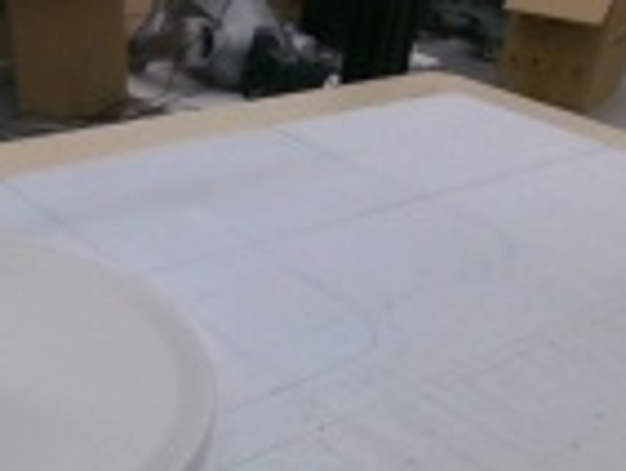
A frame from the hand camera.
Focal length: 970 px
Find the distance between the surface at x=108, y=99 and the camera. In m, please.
2.482 m.

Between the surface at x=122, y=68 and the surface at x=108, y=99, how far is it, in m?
0.087 m.

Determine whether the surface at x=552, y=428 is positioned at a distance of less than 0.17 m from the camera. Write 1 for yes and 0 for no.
0

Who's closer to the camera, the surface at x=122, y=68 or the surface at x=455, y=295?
The surface at x=455, y=295.

